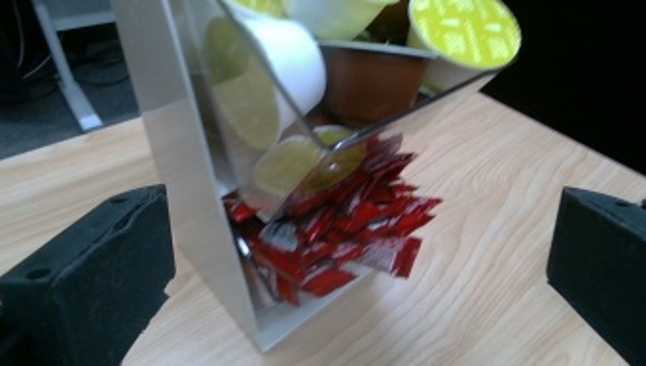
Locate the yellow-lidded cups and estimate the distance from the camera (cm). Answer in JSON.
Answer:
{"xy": [466, 23], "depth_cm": 18.4}

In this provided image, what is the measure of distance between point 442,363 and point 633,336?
24.1 centimetres

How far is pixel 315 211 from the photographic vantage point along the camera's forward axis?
0.733ft

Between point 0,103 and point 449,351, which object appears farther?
point 0,103

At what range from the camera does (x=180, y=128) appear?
0.692 feet

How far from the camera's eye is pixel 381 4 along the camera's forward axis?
15.6 cm

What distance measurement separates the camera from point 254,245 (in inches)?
9.04

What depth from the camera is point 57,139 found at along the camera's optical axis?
140.6 cm

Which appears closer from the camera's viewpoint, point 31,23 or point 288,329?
point 288,329

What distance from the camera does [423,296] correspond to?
32.9 cm

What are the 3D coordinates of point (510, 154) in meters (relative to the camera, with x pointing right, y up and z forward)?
(0.219, 0.033, 0.480)

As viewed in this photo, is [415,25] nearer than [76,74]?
Yes

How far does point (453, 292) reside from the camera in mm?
333

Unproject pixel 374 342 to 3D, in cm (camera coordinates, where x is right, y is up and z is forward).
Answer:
(3.7, -11.5, 29.8)

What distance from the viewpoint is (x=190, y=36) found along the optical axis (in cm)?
17.2

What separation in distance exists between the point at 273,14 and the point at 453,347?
256 mm

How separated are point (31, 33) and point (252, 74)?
1.87m

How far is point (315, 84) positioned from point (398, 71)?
0.03 metres

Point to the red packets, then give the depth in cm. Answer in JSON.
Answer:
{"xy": [336, 236], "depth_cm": 24.5}
